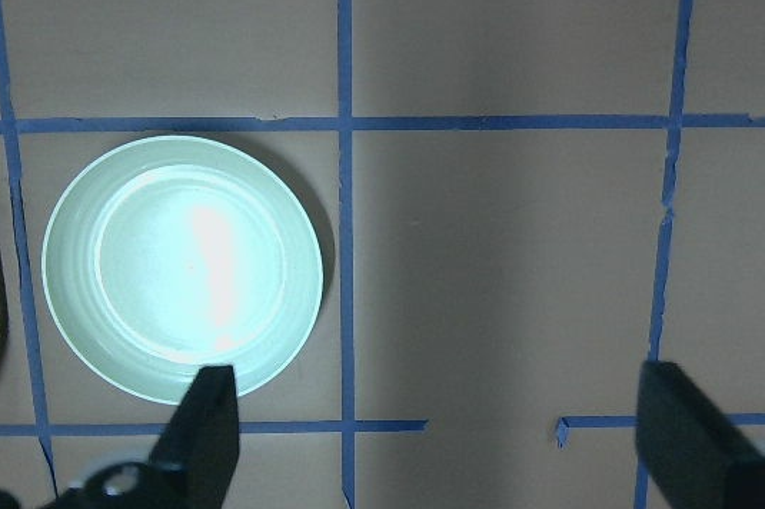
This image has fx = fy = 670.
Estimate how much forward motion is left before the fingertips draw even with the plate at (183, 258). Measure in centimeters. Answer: 32.6
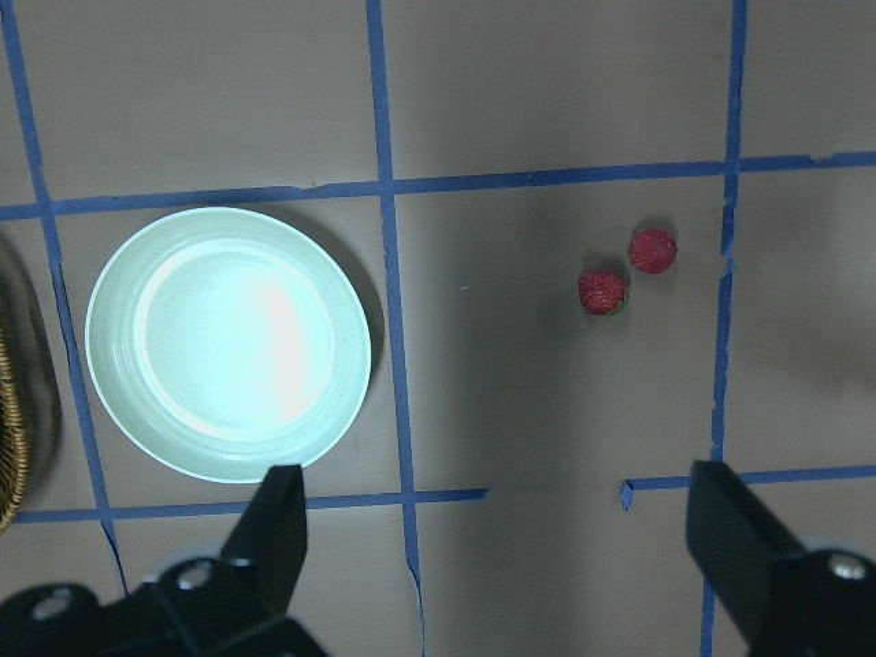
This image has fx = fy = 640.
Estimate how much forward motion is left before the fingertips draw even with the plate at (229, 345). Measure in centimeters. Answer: 30.1
